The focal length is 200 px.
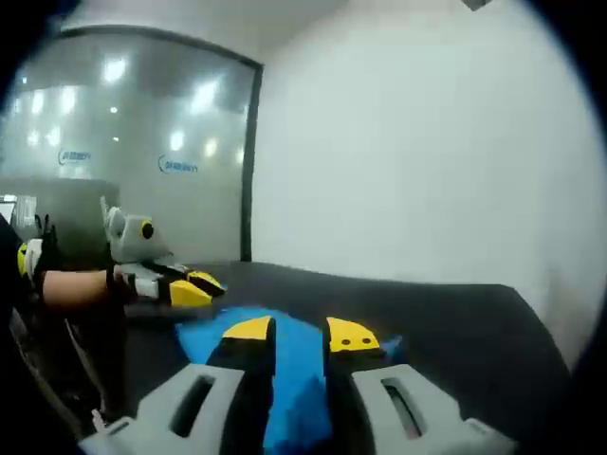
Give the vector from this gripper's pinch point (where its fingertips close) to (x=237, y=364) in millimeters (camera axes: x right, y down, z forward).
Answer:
(-37, -1, -66)

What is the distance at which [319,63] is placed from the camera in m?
0.83

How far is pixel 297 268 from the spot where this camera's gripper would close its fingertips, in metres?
0.80

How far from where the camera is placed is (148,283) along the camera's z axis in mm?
175

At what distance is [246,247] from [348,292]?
0.83m

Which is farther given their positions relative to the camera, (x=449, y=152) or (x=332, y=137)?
(x=332, y=137)

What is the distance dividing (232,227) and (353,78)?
3.389ft

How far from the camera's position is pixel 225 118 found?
1.07 metres

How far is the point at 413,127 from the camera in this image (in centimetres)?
54.6

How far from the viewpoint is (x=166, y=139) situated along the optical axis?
81.6 cm

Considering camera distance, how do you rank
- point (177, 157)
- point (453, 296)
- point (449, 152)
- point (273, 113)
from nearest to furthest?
point (453, 296), point (449, 152), point (177, 157), point (273, 113)

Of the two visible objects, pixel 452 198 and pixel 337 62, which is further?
pixel 337 62

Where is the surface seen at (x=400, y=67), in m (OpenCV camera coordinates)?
(0.394, -0.644, 0.541)

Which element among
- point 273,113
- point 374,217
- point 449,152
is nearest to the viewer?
point 449,152

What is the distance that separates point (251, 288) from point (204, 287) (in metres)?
0.33

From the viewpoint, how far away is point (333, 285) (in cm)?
58.0

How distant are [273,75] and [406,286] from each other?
148.8 cm

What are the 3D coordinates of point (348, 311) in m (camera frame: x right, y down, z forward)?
(0.089, 0.166, 0.360)

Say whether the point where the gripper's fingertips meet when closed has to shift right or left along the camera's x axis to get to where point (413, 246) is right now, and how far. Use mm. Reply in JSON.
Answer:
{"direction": "right", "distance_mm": 342}

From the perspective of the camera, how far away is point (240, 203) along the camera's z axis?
3.872 feet

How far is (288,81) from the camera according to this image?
99.5 cm

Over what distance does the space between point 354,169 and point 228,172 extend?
0.76m

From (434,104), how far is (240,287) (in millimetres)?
879

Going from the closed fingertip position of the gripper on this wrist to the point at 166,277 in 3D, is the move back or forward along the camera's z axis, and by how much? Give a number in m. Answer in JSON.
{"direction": "forward", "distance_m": 0.078}

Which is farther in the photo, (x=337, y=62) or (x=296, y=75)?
(x=296, y=75)

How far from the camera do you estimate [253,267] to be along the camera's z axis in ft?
3.09

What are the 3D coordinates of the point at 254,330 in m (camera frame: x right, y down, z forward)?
(-0.025, 0.054, 0.092)
